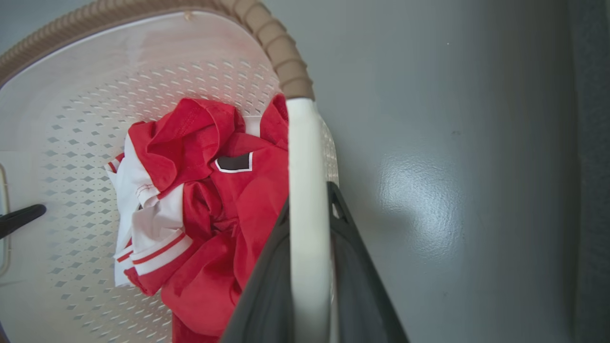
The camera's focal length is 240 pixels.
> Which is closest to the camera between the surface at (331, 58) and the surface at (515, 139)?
The surface at (515, 139)
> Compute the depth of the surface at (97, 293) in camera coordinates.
21.3 cm
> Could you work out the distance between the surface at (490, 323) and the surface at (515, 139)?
14.2 cm
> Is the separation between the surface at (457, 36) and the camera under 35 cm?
Yes
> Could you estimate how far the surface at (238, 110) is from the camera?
20.6 cm
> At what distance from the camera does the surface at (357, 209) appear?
20.7 cm
